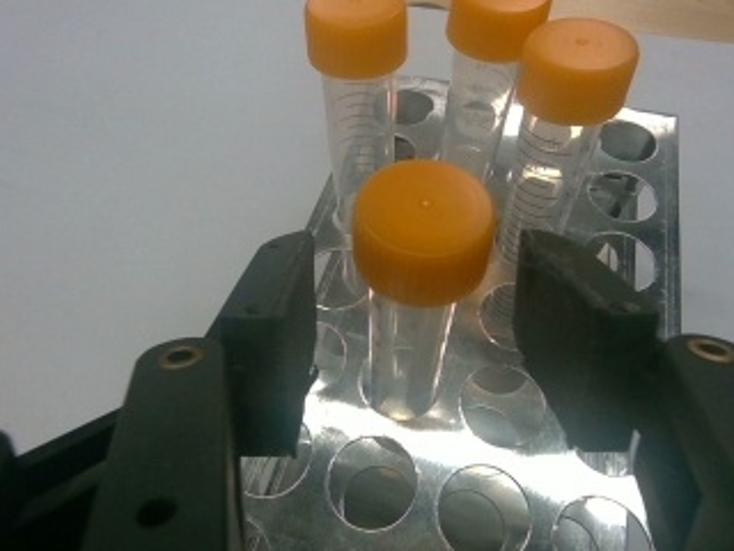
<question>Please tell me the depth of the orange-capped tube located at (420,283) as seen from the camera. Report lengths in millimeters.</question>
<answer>~69 millimeters</answer>
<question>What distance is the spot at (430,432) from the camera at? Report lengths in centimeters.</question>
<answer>~11.0 centimeters</answer>
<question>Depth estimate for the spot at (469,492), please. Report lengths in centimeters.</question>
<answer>~10.4 centimeters</answer>
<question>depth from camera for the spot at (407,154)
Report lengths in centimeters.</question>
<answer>~15.7 centimeters</answer>
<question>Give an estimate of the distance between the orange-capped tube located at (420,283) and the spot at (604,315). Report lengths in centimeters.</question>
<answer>~2.7 centimeters</answer>
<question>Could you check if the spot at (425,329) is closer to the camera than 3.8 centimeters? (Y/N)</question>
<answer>N</answer>
